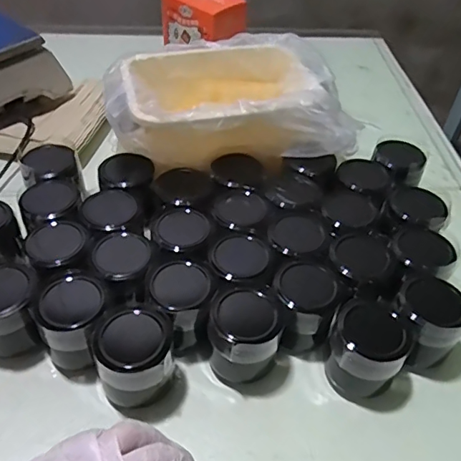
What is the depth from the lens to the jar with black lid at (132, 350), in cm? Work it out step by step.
Edge pixels: (132, 305), (132, 407)
Real size across the line of sight ≈ 9.1 cm
Size in pixels = 407 − 305 = 102 px
Focal length ≈ 490 px
Depth = focal length × real size ÷ size in pixels = 490 × 9.1 ÷ 102 = 43.7 cm
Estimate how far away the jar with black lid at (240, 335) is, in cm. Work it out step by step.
Edge pixels: (243, 287), (243, 382)
Real size across the line of sight ≈ 8.8 cm
Size in pixels = 382 − 287 = 95 px
Depth = focal length × real size ÷ size in pixels = 490 × 8.8 ÷ 95 = 45.4 cm
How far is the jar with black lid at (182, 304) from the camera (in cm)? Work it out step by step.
Edge pixels: (178, 260), (178, 351)
Real size across the line of sight ≈ 8.9 cm
Size in pixels = 351 − 260 = 91 px
Depth = focal length × real size ÷ size in pixels = 490 × 8.9 ÷ 91 = 47.9 cm
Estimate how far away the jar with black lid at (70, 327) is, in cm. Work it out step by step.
Edge pixels: (70, 273), (69, 370)
Real size across the line of sight ≈ 9.0 cm
Size in pixels = √((70 − 69)² + (370 − 273)²) = 97 px
Depth = focal length × real size ÷ size in pixels = 490 × 9.0 ÷ 97 = 45.5 cm
